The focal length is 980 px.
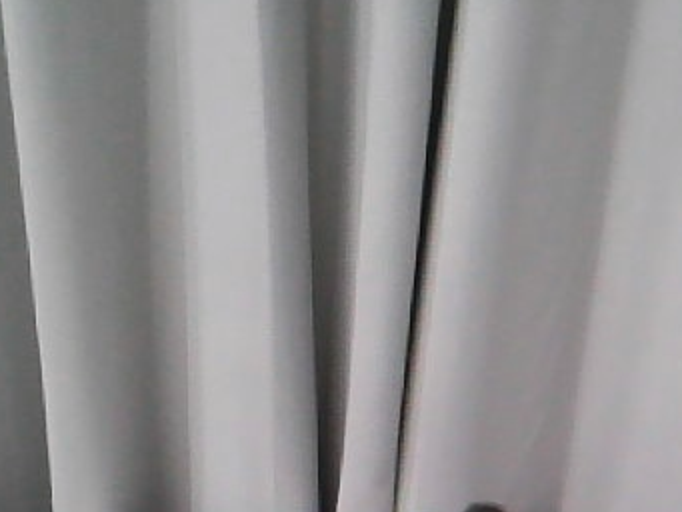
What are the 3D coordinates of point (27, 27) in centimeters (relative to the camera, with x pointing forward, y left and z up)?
(59.7, 17.7, 12.9)

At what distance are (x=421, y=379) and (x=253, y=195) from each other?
0.161 metres

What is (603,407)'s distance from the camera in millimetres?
670

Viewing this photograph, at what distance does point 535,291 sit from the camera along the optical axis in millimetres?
643

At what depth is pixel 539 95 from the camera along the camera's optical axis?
596 mm

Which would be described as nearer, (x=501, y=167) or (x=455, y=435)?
(x=501, y=167)

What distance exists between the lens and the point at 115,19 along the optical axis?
62.4 cm

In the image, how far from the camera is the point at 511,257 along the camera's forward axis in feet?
2.049

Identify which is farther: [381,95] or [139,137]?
[139,137]

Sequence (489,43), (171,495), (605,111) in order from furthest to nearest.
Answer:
(171,495), (605,111), (489,43)

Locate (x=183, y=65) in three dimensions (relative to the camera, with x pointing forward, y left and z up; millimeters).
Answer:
(618, 94, 114)

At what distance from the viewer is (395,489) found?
2.228ft

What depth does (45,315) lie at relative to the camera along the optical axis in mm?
655

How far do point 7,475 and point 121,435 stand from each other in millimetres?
109

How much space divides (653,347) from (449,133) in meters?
0.201

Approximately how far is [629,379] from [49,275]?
38.5 cm

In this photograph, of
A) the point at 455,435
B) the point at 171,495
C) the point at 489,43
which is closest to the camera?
the point at 489,43

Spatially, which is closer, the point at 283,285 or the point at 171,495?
the point at 283,285

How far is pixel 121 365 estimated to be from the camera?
687 mm

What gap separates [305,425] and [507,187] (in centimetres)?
21.2

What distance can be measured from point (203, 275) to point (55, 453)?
0.171m

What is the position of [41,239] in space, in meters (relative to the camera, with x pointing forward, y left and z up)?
(0.636, 0.183, 0.009)

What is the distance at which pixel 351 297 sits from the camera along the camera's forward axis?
647 millimetres
